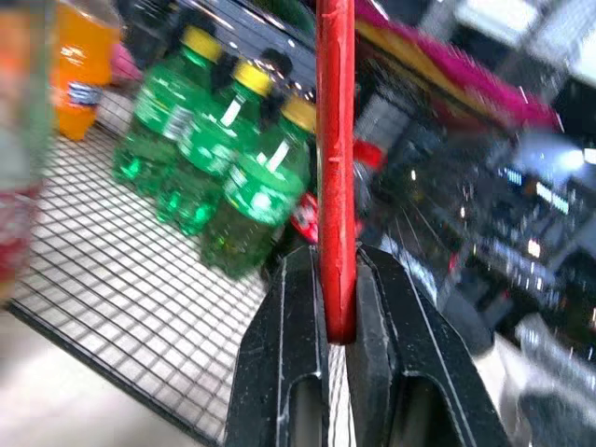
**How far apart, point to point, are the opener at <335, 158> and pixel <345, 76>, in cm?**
1.7 centimeters

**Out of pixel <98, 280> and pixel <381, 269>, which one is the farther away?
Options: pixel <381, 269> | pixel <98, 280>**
pixel <98, 280>

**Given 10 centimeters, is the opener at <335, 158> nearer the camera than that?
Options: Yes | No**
Yes

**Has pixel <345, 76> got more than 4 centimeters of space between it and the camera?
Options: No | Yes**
Yes

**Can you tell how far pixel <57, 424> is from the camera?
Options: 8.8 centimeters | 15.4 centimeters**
15.4 centimeters

